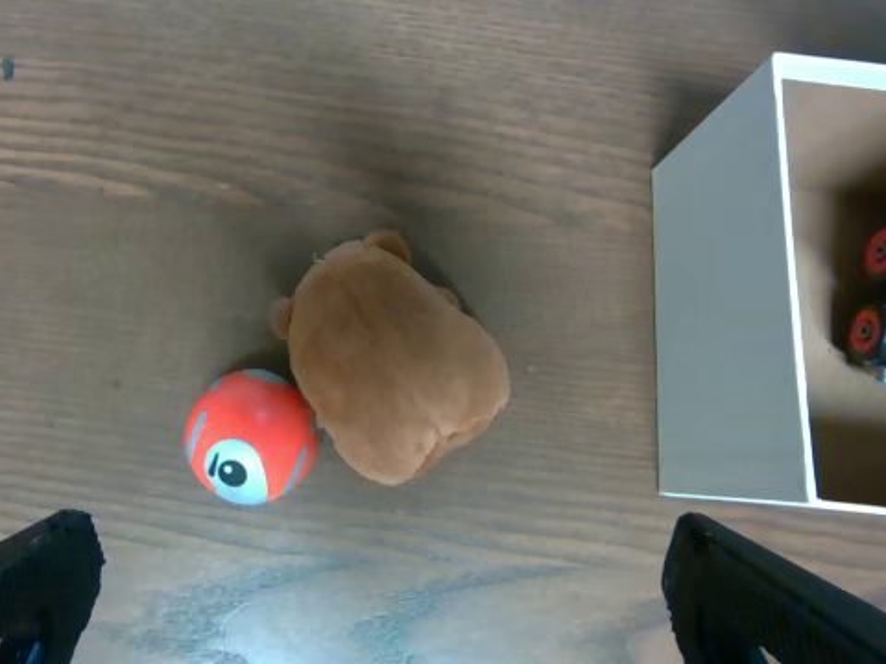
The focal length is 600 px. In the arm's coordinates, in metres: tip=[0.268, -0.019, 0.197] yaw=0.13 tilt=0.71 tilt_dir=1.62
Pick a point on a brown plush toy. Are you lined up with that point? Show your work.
Brown plush toy: at (399, 369)
Going straight down, the gripper lands at: (338, 505)
Error right in the image ≈ 0.019 m
Error up in the image ≈ 0.052 m
Image right, in the arm's axes = (cos(yaw), sin(yaw)) = (cos(0.13), sin(0.13)) = (0.992, 0.130)
Image up, in the arm's axes = (-sin(yaw), cos(yaw)) = (-0.130, 0.992)
Move = error right × image right + error up × image up = 0.019 × (0.992, 0.130) + 0.052 × (-0.130, 0.992) = (0.012, 0.054) m
New position = tip + move = (0.268, -0.019) + (0.012, 0.054) = (0.280, 0.035) m
Distance to move = √(0.012² + 0.054²) = 0.055 m
Lined up (within 0.02 m)? 0.055 ≥ 0.02, so no
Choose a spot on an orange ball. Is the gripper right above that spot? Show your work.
Orange ball: at (251, 443)
Going straight down, the gripper lands at: (338, 505)
Error right in the image ≈ -0.038 m
Error up in the image ≈ 0.026 m
Image right, in the arm's axes = (cos(yaw), sin(yaw)) = (cos(0.13), sin(0.13)) = (0.992, 0.130)
Image up, in the arm's axes = (-sin(yaw), cos(yaw)) = (-0.130, 0.992)
Move = error right × image right + error up × image up = -0.038 × (0.992, 0.130) + 0.026 × (-0.130, 0.992) = (-0.041, 0.021) m
New position = tip + move = (0.268, -0.019) + (-0.041, 0.021) = (0.227, 0.002) m
Distance to move = √((-0.041)² + 0.021²) = 0.046 m
Lined up (within 0.02 m)? 0.046 ≥ 0.02, so no
